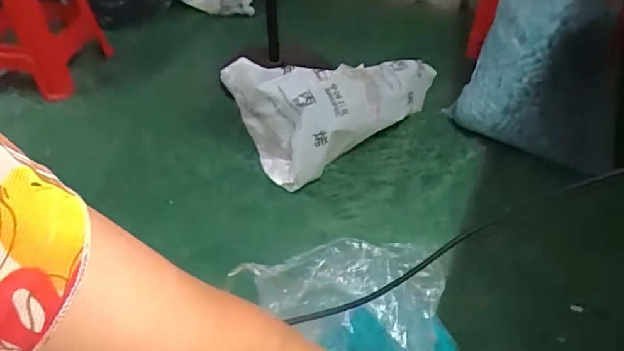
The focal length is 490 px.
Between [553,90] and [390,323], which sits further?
[553,90]

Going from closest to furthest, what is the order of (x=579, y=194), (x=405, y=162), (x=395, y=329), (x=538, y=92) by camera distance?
(x=395, y=329), (x=579, y=194), (x=538, y=92), (x=405, y=162)

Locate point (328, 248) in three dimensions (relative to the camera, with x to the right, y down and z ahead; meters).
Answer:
(0.025, 0.107, 0.726)

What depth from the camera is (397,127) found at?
1.65 meters

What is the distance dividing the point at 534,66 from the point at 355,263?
0.93 meters

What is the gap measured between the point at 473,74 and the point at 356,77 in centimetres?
36.0

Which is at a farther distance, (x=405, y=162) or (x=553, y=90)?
(x=405, y=162)

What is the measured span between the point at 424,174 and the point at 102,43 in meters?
1.78

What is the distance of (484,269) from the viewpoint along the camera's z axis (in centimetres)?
109.5

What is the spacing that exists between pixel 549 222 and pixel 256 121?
90.0cm

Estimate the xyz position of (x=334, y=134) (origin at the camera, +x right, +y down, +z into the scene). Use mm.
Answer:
(69, -123, 1471)

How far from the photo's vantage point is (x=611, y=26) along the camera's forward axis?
1.24 metres

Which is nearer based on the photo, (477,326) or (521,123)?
(477,326)

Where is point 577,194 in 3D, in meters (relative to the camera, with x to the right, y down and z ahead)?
(0.574, 0.040, 1.066)

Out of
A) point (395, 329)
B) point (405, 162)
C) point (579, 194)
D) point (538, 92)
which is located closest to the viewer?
point (395, 329)

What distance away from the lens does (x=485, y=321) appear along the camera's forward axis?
1.11 metres

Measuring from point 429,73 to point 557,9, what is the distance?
508 millimetres

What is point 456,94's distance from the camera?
63.70 inches

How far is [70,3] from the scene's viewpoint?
2351 mm

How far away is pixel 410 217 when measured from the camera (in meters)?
1.37

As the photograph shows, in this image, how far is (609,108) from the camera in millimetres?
1471

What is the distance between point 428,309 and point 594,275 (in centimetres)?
61.7

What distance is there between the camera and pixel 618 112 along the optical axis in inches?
58.51
